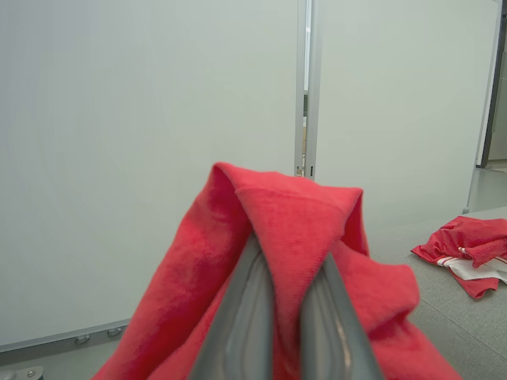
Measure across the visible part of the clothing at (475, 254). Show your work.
Physical span ≈ 14.3 cm
Edges: (457, 279), (503, 219)
Apparent span = √((503 - 457)² + (279 - 219)²) = 76 px
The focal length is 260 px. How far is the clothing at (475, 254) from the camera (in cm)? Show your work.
Distance = focal length × physical span / apparent span = 260 × 14.3 / 76 = 48.9 cm
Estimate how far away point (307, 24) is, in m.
0.798
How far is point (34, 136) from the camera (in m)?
0.572
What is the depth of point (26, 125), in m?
0.561
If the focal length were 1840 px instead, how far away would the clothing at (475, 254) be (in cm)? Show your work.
Distance = focal length × physical span / apparent span = 1840 × 14.3 / 76 = 346.2 cm
